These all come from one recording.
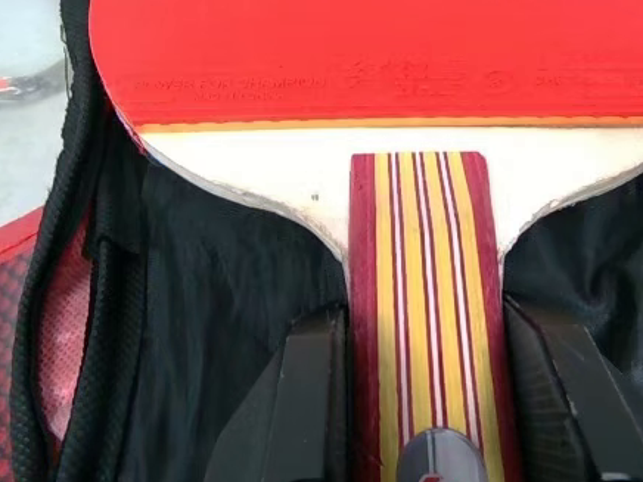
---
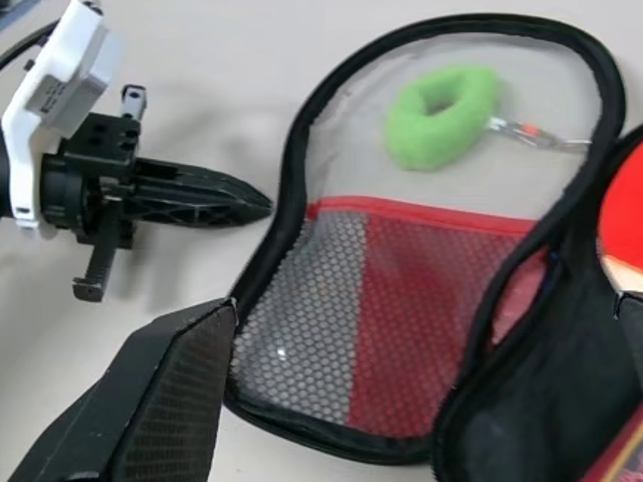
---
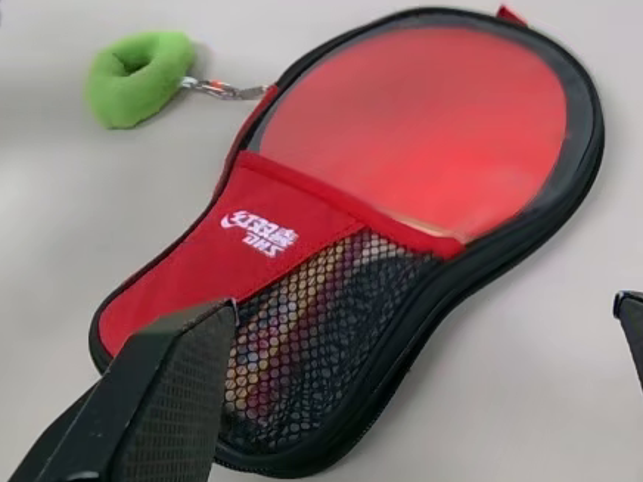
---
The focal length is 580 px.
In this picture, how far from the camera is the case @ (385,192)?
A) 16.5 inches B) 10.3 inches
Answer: B
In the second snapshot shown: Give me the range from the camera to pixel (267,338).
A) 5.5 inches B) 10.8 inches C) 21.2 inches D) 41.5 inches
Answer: B
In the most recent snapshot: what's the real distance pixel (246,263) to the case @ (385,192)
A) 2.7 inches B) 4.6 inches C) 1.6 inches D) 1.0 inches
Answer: A
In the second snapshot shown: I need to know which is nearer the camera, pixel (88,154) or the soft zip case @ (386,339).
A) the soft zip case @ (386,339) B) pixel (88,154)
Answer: A
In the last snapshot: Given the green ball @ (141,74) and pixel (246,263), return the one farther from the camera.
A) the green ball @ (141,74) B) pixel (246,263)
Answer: A
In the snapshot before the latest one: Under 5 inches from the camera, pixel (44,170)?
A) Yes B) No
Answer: B
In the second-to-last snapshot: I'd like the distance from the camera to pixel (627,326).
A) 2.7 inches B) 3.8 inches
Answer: B
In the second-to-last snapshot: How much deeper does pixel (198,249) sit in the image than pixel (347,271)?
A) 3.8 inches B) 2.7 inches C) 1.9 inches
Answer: C
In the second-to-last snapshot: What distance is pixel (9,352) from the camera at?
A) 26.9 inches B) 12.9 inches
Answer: B
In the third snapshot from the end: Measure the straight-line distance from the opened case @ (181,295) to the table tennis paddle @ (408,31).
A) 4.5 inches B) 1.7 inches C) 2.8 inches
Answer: C
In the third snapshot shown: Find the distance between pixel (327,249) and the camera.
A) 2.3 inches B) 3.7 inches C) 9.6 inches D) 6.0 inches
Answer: C
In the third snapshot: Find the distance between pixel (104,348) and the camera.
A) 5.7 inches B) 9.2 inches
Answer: B
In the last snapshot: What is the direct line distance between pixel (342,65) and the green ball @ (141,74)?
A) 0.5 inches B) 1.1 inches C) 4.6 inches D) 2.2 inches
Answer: C
